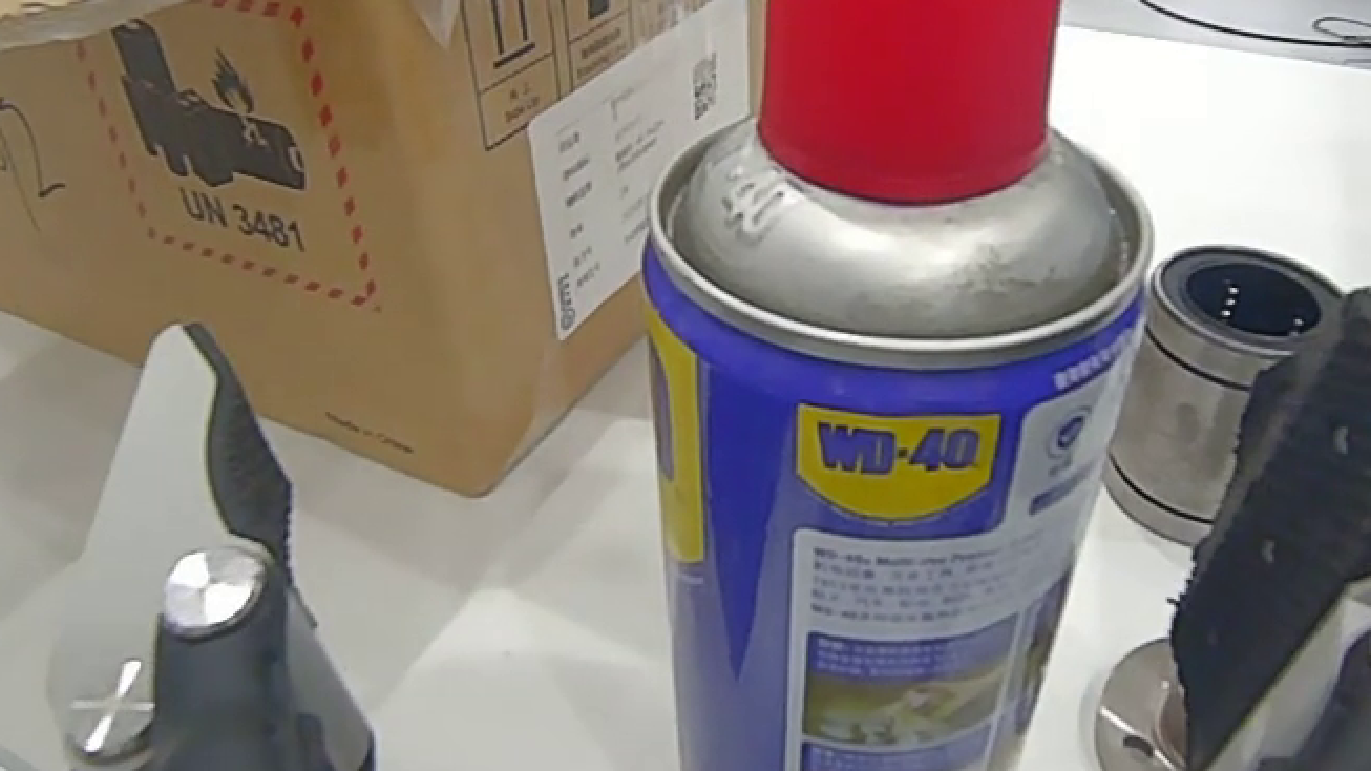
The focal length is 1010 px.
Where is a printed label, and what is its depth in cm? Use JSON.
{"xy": [603, 146], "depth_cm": 30.4}
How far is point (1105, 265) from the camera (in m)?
0.114
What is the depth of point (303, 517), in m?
0.294
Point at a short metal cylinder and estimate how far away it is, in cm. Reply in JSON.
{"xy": [1199, 299], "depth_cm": 27.6}
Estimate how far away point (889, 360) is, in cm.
10.5
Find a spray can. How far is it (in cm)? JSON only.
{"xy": [893, 284], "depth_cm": 10.7}
